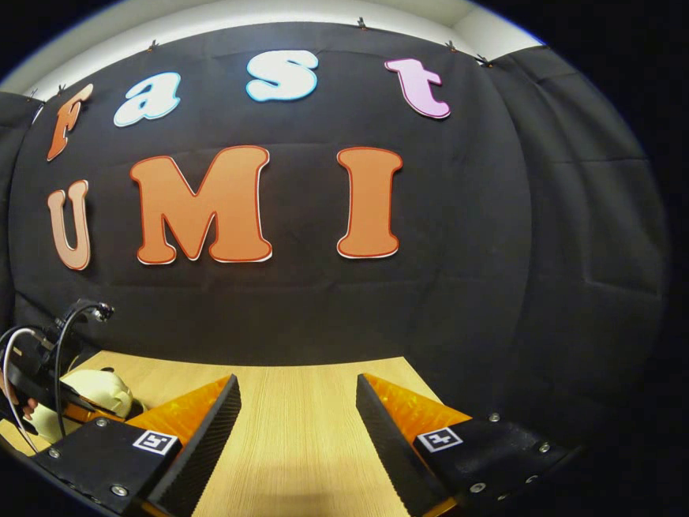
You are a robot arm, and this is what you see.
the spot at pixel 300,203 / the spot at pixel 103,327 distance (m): 0.746
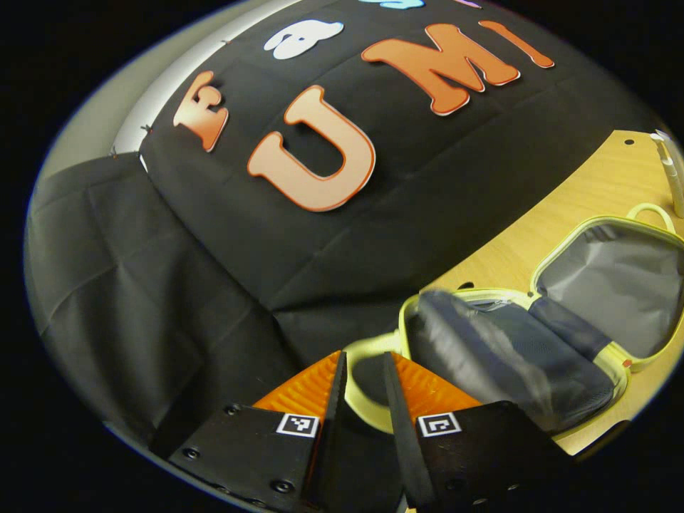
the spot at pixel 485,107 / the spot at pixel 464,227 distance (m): 0.385
